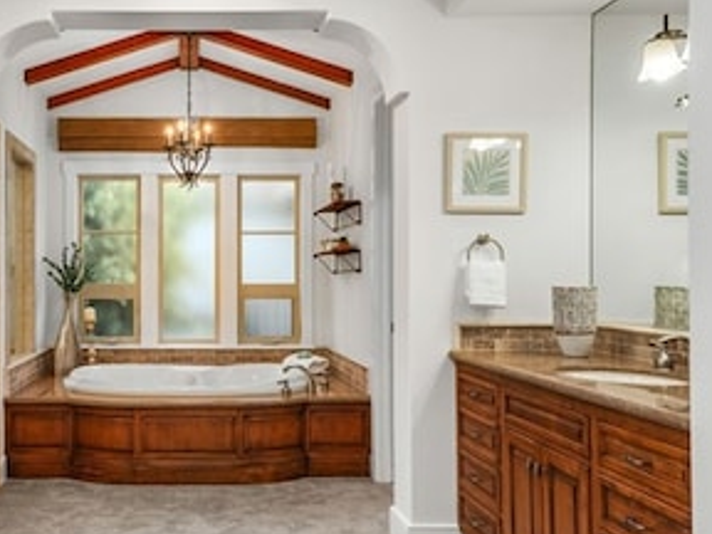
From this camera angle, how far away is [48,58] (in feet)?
16.3

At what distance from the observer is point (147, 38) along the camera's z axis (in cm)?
498

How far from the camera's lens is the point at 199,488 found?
431 centimetres

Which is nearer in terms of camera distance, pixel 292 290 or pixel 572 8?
pixel 572 8

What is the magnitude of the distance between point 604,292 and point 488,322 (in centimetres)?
47

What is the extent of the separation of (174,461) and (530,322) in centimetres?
216

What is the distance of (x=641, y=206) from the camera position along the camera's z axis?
10.9 feet

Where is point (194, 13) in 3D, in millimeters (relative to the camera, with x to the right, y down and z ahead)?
(-716, -1117, 3273)

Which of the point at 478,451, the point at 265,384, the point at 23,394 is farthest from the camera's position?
the point at 265,384

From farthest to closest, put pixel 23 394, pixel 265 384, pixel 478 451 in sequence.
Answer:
pixel 265 384
pixel 23 394
pixel 478 451

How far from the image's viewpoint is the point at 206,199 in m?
6.22

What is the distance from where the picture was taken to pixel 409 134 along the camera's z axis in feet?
11.4

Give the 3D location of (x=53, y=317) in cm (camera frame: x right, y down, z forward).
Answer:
(-241, 41, 572)

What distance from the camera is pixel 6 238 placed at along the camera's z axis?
443cm

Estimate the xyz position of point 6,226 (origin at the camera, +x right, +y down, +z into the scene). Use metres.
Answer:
(-2.17, -0.25, 4.40)

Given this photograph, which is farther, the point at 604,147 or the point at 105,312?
the point at 105,312

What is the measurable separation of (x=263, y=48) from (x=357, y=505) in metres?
3.03

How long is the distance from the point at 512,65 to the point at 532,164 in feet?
1.46

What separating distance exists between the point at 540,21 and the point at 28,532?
3.30 meters

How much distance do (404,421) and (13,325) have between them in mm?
3026

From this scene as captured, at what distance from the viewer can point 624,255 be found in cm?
338

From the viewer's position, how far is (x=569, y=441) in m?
2.57
